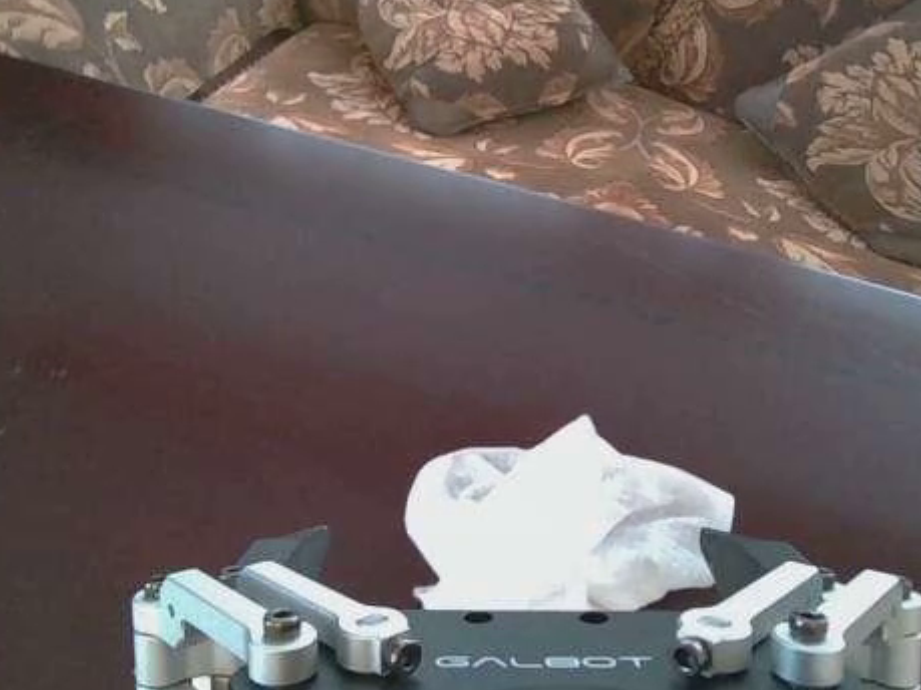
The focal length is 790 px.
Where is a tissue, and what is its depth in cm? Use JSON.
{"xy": [550, 504], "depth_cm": 26.7}
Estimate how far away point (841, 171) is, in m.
1.078
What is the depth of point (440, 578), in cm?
26.7
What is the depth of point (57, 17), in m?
0.966
